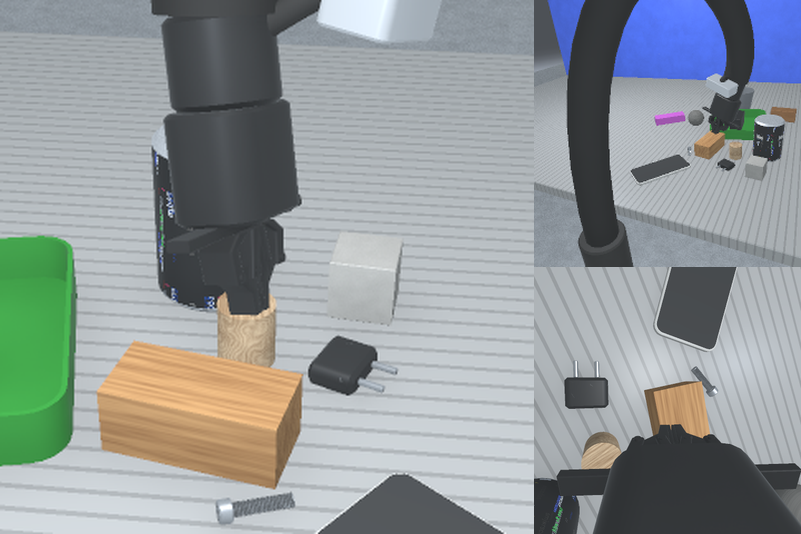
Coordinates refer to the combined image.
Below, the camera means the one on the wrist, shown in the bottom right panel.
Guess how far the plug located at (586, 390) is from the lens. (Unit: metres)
around 0.180 metres
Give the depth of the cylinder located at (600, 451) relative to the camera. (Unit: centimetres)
around 16.6 centimetres
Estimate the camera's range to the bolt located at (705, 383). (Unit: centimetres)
around 22.6 centimetres
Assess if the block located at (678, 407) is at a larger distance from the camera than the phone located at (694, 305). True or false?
false
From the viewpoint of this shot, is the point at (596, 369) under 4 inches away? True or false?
false
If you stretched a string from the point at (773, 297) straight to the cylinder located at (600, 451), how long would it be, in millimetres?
around 268 millimetres
